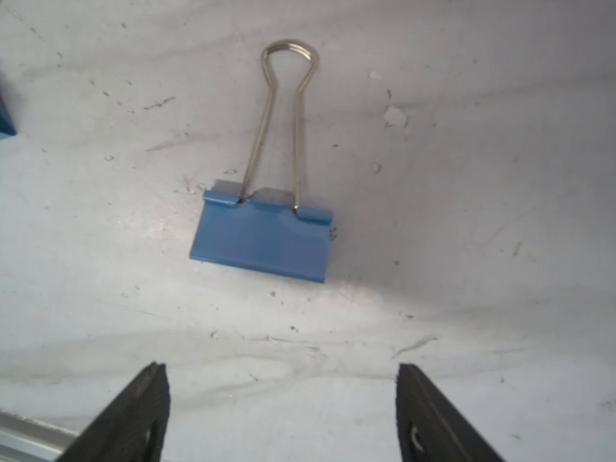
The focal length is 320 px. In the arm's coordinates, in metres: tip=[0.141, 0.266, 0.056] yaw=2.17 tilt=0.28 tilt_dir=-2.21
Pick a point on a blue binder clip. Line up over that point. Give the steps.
Blue binder clip: at (261, 240)
Going straight down, the gripper lands at: (295, 306)
Error right in the picture ≈ -0.012 m
Error up in the picture ≈ 0.031 m
Picture right, in the arm's axes = (cos(yaw), sin(yaw)) = (cos(2.17), sin(2.17)) = (-0.564, 0.826)
Picture up, in the arm's axes = (-sin(yaw), cos(yaw)) = (-0.826, -0.564)
Move = error right · picture right + error up · picture up = -0.012 · (-0.564, 0.826) + 0.031 · (-0.826, -0.564) = (-0.019, -0.027) m
New position = tip + move = (0.141, 0.266) + (-0.019, -0.027) = (0.122, 0.239) m
Length of the move = √((-0.019)² + (-0.027)²) = 0.033 m
Lined up before the move (within 0.02 m)? 0.033 ≥ 0.02, so no
